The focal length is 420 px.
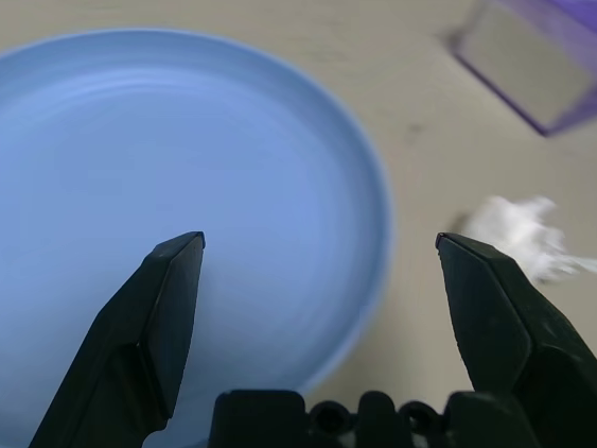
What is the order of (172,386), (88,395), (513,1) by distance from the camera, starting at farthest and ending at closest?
(513,1) → (172,386) → (88,395)

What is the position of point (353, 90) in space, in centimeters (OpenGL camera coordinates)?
(3.5, 8.5, -26.4)

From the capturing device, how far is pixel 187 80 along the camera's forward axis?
0.214 meters

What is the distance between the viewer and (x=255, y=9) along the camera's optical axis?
0.984ft

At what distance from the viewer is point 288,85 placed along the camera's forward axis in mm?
208

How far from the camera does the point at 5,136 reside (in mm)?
180

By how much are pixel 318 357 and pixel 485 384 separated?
0.217 ft

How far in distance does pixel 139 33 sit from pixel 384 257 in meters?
0.167

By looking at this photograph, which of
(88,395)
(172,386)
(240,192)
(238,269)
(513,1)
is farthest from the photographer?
(513,1)

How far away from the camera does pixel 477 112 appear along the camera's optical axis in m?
0.275

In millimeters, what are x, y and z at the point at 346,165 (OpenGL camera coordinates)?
(22, 27, -191)

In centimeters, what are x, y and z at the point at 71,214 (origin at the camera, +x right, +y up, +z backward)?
(-9.4, 0.4, -17.0)

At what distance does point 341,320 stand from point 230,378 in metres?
0.045

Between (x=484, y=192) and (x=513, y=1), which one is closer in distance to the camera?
(x=484, y=192)

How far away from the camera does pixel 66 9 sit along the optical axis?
0.262 m

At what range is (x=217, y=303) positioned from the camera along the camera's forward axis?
0.526 ft

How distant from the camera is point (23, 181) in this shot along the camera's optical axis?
0.173 m

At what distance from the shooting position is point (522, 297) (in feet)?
0.281

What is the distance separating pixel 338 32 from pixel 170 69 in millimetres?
141

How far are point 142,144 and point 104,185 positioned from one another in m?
0.028

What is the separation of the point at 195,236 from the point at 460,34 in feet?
1.007

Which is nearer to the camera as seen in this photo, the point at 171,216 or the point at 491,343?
the point at 491,343
